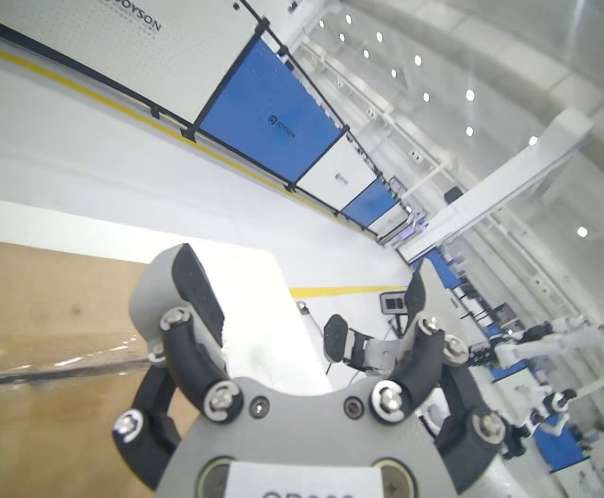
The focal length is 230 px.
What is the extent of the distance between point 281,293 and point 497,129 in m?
6.111

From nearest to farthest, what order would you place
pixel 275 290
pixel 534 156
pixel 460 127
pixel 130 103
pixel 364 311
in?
pixel 275 290
pixel 130 103
pixel 364 311
pixel 534 156
pixel 460 127

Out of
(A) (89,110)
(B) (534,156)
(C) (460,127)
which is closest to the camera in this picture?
(A) (89,110)

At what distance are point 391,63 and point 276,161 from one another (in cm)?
512.3

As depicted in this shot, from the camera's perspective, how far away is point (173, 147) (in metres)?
1.792

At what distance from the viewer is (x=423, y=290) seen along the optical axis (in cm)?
9.7

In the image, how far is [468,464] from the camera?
5.3 centimetres

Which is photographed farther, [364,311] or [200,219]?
[364,311]

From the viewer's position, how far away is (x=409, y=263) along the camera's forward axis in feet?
18.541

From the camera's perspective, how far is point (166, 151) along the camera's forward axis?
1.693 meters

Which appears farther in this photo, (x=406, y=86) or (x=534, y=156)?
(x=406, y=86)

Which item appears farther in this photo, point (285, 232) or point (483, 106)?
point (483, 106)

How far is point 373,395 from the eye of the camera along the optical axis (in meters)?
0.060

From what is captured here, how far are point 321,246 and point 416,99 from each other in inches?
208.03

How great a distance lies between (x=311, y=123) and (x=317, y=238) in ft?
4.294

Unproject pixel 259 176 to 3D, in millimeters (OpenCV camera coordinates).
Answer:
(-555, -873, 2688)

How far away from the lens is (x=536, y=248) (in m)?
4.809

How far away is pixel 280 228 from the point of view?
90.99 inches

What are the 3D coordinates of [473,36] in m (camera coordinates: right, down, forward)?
(3.135, -4.015, 3.785)

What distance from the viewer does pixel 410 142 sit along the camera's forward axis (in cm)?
570.0

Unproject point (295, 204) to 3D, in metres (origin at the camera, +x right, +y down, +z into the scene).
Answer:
(-0.141, -0.588, 2.952)

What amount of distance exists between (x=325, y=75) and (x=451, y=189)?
418.5 centimetres

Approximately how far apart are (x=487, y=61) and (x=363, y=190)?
3468 millimetres
